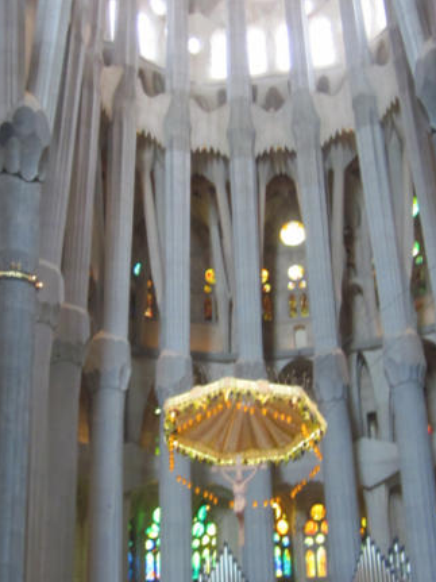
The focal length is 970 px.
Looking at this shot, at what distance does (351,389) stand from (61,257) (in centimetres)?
1078

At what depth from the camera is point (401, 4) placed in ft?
65.4

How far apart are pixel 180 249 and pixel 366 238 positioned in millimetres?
6817

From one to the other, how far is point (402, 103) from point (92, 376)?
33.5ft

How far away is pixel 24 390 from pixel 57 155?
18.2 feet

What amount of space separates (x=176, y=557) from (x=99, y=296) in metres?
6.79

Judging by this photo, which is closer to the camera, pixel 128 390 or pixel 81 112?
pixel 81 112

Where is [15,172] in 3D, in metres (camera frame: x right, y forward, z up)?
(-3.73, 18.00, 2.19)

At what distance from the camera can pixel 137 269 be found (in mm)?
29741

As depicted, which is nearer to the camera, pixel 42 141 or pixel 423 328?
pixel 42 141

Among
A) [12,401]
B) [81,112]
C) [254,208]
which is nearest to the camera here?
[12,401]

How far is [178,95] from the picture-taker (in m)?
27.5

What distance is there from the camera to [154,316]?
28.9m

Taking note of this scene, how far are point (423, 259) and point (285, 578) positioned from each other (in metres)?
10.1

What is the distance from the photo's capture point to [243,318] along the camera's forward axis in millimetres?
25990

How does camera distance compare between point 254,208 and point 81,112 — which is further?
point 254,208

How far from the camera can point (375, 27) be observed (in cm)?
2925

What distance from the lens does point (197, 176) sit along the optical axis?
96.9 ft

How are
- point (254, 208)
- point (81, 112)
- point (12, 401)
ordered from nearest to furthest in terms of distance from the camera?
point (12, 401) < point (81, 112) < point (254, 208)

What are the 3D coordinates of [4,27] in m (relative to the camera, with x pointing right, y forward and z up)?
(-3.95, 18.10, 4.89)

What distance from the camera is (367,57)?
27045mm

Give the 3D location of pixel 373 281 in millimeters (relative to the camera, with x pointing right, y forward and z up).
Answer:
(4707, 29163, 288)

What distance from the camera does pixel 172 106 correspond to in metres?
27.4
